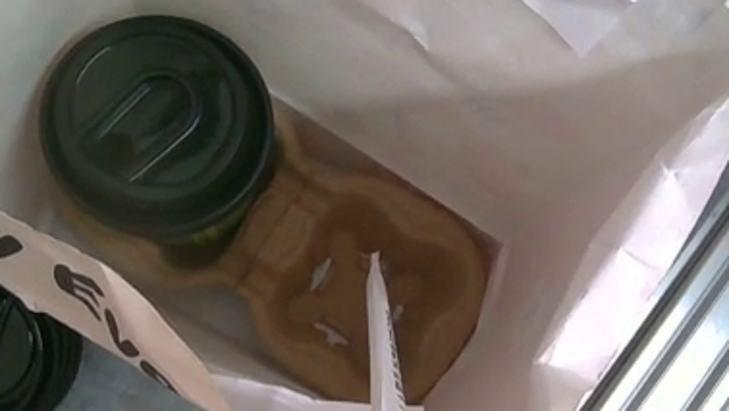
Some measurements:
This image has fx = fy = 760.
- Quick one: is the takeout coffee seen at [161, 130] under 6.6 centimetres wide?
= no
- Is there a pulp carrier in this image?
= yes
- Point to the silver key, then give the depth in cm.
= not found
